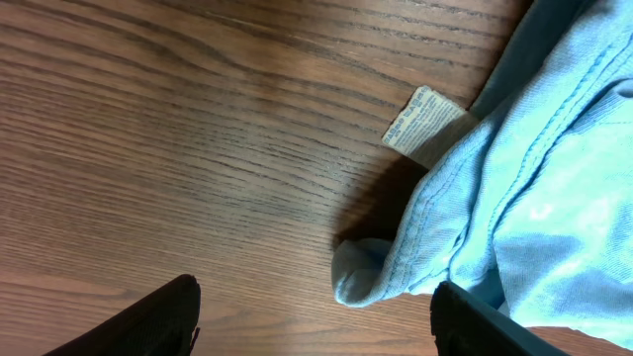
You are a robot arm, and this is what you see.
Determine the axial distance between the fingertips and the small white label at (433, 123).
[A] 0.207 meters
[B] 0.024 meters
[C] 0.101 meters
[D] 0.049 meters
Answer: [D] 0.049 meters
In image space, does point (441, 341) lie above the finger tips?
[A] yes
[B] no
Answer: [B] no
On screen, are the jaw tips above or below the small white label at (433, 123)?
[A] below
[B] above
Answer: [A] below
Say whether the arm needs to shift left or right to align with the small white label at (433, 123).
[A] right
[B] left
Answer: [A] right
